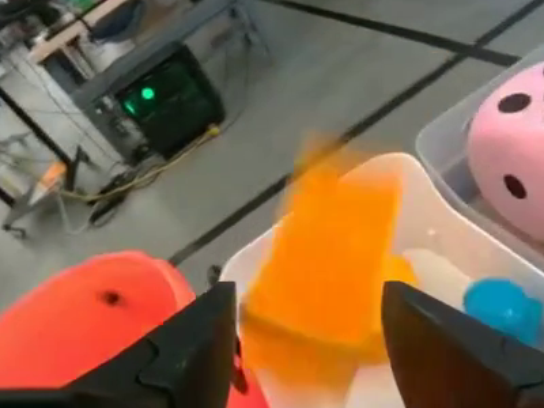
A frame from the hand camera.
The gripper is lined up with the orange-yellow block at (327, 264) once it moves 0.3 cm right and 0.7 cm up.
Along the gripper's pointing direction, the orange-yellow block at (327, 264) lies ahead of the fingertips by 0.7 cm.
